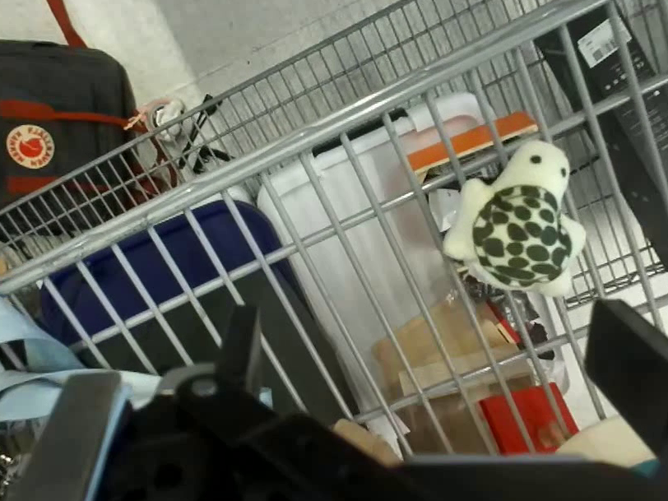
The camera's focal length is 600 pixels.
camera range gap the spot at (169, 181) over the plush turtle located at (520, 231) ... 76.8 cm
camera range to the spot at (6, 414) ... 29.4 cm
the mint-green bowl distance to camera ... No mint-green bowl visible
